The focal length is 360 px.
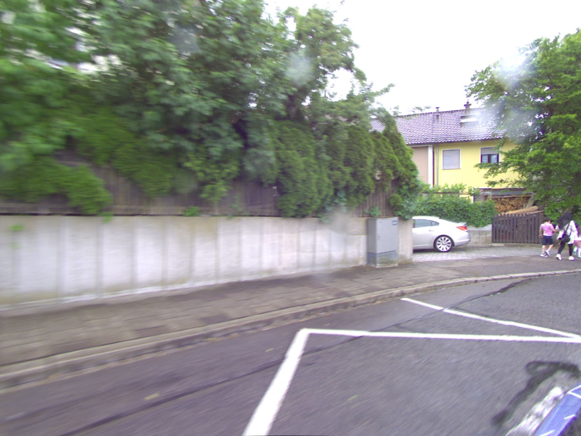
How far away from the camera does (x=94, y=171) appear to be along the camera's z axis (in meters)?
5.36

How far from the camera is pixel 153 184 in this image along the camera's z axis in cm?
564

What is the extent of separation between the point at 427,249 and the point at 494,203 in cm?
358

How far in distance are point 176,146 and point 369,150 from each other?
14.6 feet

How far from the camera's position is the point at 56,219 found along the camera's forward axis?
16.4ft

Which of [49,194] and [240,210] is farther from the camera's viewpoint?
[240,210]

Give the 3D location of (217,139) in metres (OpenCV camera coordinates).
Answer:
(-1.18, -1.22, 5.81)

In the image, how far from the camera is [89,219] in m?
5.27

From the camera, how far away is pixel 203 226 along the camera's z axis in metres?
6.44

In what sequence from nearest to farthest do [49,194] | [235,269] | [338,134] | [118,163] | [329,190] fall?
[49,194]
[118,163]
[235,269]
[338,134]
[329,190]

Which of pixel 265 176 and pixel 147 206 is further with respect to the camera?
pixel 265 176

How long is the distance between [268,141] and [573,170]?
51.7ft

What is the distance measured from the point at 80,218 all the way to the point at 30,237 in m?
0.64

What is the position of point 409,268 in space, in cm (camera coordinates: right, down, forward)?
(290, 119, 883)

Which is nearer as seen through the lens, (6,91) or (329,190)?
(6,91)

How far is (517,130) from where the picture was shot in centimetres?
1539

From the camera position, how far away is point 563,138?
13471mm

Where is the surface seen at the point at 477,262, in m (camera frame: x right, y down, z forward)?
(5.50, 1.27, 10.63)

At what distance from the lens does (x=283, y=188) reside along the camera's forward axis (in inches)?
293

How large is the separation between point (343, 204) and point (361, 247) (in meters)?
1.38

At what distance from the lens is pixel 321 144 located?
758 cm

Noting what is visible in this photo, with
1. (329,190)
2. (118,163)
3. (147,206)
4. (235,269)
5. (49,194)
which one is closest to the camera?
(49,194)

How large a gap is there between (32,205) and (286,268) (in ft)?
15.1
